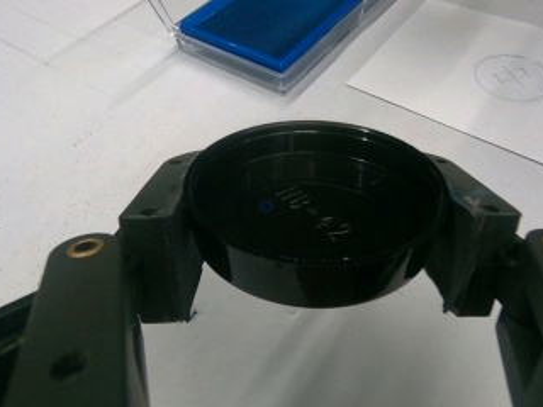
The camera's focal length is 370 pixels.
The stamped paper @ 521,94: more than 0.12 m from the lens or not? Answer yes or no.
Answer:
yes
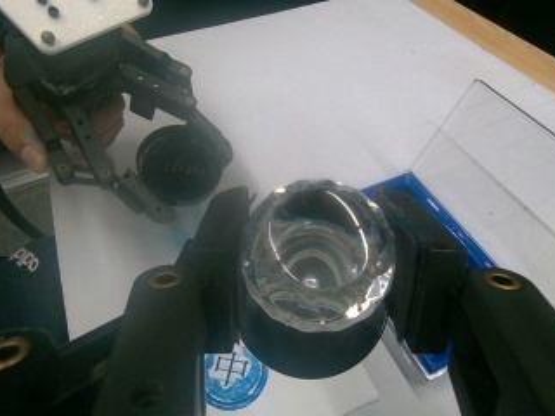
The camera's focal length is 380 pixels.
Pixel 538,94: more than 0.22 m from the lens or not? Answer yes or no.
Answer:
yes
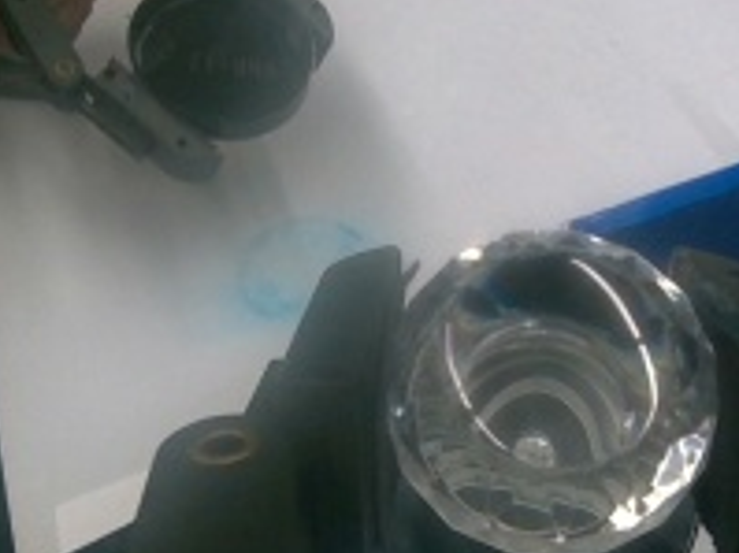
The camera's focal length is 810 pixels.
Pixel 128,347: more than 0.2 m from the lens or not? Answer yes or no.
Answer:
yes
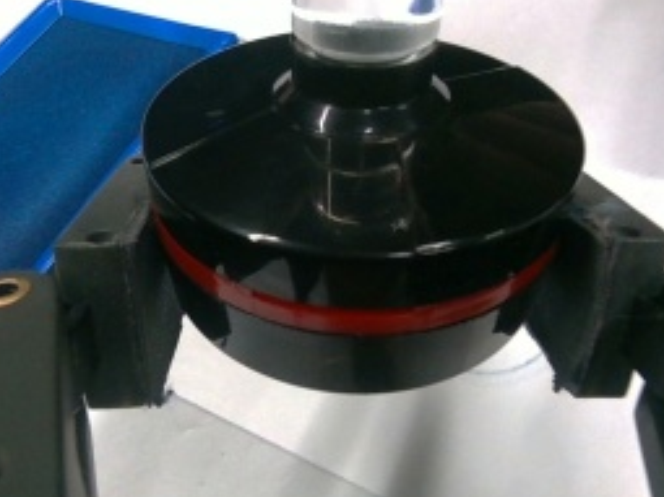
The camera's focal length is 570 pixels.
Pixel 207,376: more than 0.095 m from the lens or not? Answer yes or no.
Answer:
yes
